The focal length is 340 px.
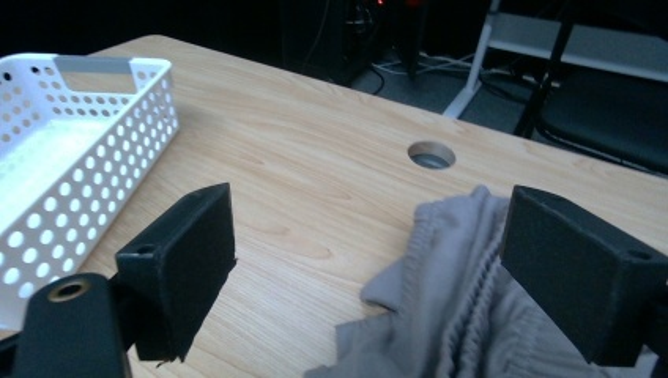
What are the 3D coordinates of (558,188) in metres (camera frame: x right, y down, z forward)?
(0.215, 0.000, 0.325)

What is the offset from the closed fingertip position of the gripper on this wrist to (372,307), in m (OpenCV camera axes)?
(0.018, 0.074, 0.120)

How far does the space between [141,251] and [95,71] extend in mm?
382

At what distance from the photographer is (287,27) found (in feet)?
4.66

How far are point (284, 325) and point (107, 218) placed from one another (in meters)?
0.17

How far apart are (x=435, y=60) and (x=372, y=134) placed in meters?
1.77

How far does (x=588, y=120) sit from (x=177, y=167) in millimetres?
860

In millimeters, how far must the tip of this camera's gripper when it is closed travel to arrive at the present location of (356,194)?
202

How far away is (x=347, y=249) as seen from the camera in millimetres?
268

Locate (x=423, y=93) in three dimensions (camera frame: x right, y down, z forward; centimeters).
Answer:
(45.6, -48.4, 174.2)

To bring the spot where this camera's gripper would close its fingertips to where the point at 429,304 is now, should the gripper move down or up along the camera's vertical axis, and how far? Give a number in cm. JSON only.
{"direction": "down", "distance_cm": 5.7}

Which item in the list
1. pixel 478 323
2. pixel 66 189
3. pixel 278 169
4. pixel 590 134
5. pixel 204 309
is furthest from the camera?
pixel 590 134

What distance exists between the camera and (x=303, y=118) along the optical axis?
16.13 inches

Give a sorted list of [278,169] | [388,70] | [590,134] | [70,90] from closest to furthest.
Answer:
1. [278,169]
2. [70,90]
3. [590,134]
4. [388,70]

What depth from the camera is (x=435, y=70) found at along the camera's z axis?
1.93 m

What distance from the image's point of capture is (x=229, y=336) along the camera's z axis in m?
0.22

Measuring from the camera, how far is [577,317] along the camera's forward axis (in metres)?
0.07

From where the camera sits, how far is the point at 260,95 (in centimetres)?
45.0

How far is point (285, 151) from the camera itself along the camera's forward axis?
1.181ft

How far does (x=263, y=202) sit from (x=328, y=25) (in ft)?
4.34

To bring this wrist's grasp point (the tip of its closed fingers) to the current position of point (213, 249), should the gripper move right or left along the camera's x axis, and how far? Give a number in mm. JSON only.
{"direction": "left", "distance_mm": 38}

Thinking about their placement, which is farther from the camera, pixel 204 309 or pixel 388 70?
pixel 388 70

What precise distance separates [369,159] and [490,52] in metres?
1.84

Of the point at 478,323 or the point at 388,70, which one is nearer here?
the point at 478,323

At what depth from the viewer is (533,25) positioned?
1.46 metres

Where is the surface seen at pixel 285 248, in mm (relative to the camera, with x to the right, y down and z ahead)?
(-37, 46, 268)

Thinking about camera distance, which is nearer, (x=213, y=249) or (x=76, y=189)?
(x=213, y=249)
